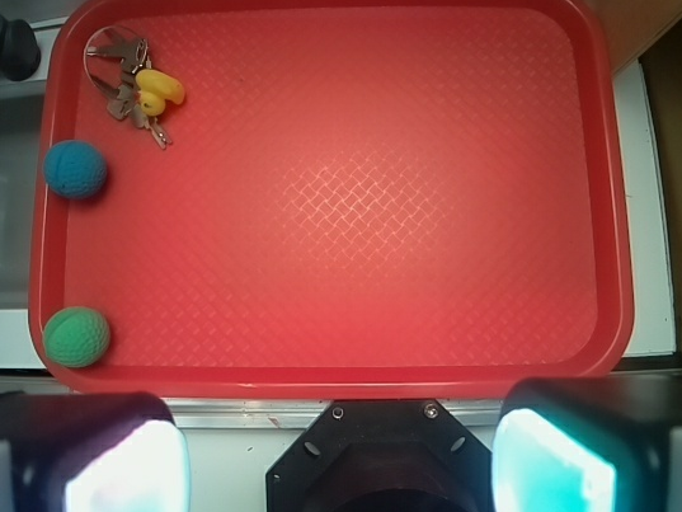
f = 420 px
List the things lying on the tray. Keys with a yellow keychain, blue ball, green ball.
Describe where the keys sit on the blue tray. The tray is red, not blue, and the keys are in its top left corner.
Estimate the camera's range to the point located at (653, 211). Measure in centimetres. 32.5
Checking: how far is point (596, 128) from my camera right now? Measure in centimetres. 31.7
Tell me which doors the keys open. Can't tell from the photo.
